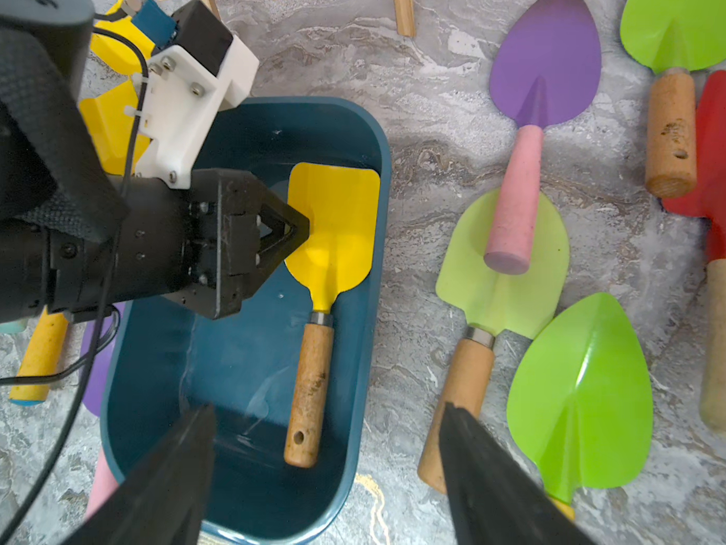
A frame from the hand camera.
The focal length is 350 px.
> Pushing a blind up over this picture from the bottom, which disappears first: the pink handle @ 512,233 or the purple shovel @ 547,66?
The pink handle.
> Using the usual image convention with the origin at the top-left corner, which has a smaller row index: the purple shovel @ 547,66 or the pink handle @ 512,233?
The purple shovel.
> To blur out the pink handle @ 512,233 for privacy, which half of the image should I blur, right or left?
Right.
